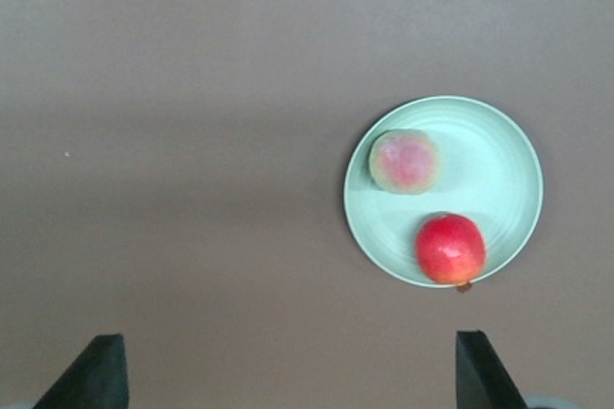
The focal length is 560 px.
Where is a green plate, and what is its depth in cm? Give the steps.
Pixel: (490, 182)
Edge pixels: (344, 191), (542, 191)
Apparent size = 542 − 344 = 198 px
True size ≈ 22.6 cm
Distance = focal length × true size ÷ apparent size = 560 × 22.6 ÷ 198 = 63.9 cm
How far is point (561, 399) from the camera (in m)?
0.696
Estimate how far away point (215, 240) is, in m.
0.683
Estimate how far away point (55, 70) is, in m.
0.658
